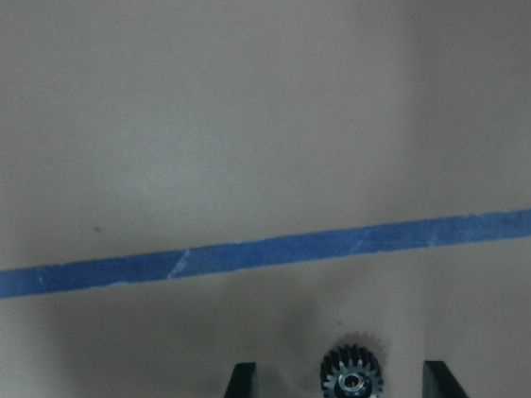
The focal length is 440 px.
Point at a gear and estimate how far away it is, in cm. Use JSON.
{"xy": [351, 378], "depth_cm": 16.5}
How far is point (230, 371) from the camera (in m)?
0.17
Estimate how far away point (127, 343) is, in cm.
16.3
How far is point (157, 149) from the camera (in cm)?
14.2
